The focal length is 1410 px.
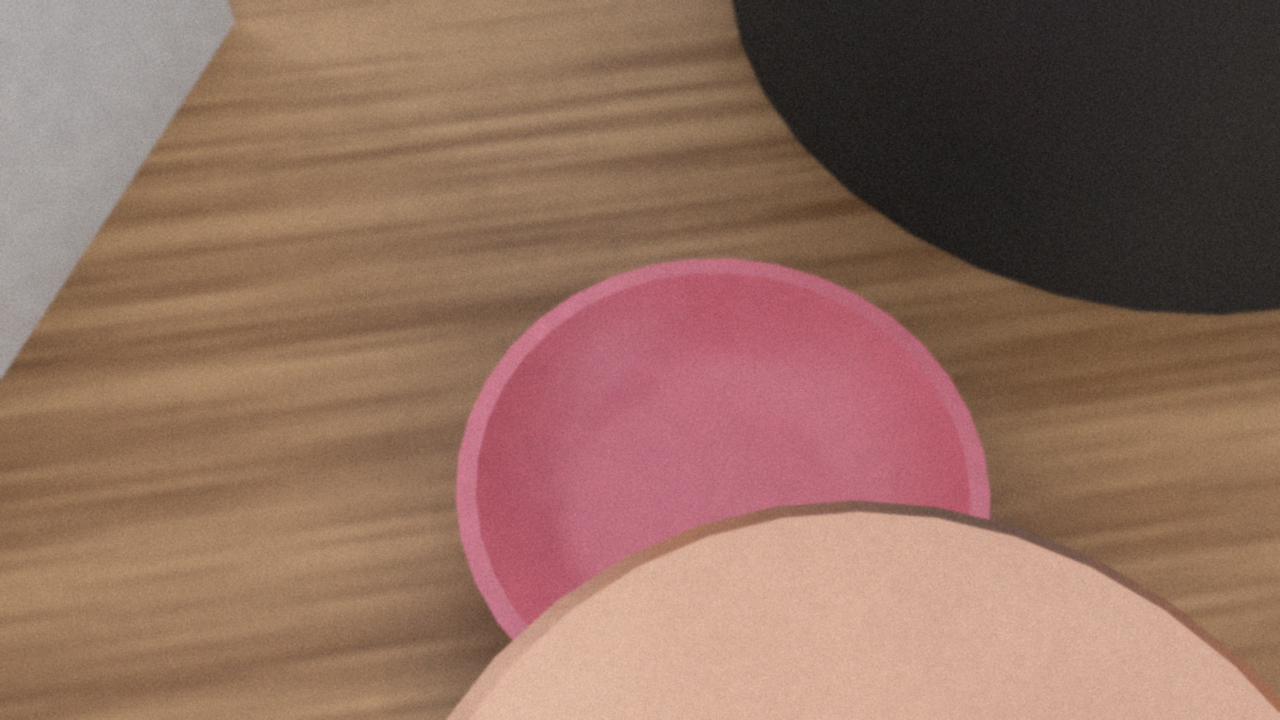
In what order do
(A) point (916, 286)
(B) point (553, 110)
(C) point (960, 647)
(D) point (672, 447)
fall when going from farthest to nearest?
(B) point (553, 110) → (A) point (916, 286) → (D) point (672, 447) → (C) point (960, 647)

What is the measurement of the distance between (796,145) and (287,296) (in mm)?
100

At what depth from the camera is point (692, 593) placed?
0.111 m

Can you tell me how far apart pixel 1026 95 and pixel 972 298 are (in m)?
0.047

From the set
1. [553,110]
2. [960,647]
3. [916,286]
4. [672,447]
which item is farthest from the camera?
[553,110]

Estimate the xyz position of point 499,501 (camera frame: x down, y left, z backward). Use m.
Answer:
(0.022, 0.022, -0.218)

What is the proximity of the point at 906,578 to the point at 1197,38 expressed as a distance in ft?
0.385

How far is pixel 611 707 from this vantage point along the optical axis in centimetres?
10.6

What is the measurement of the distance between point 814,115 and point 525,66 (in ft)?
0.199

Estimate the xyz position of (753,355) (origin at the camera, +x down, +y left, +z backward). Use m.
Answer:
(-0.001, -0.019, -0.238)

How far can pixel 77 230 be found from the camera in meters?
0.254

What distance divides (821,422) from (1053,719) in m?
0.130

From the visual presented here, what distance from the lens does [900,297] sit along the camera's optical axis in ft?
0.830

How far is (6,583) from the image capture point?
8.84 inches

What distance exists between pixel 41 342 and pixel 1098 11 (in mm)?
183

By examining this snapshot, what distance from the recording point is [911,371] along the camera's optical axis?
0.741 ft

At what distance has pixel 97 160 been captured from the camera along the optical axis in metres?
0.254

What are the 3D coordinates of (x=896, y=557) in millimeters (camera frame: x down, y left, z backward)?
(16, -21, -113)

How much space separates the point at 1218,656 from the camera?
0.356ft

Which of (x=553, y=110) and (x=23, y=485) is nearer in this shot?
(x=23, y=485)

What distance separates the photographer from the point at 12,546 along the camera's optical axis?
228 millimetres

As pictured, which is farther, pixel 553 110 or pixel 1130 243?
pixel 553 110

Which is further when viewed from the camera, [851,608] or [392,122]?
[392,122]
